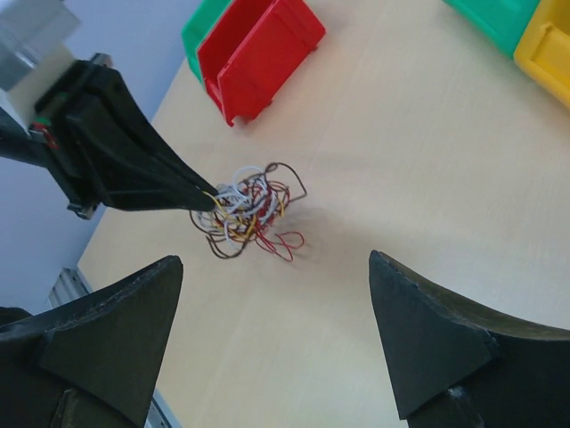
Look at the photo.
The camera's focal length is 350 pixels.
Work out how far left or right the red plastic bin at x=260, y=40 is from the claw.
A. 24 mm right
B. 24 mm left
B
Work out how far left or right the yellow bin at x=543, y=49 is from the claw.
A. 164 mm right
B. 164 mm left
A
How far ahead, along the approach direction, is the yellow bin at x=543, y=49 from the gripper fingers?
A. 135 mm
B. 78 mm
A
Along the tool's pointing axis, how far past the tip is the red plastic bin at x=260, y=40?
A. 336 mm
B. 604 mm
C. 1086 mm
A
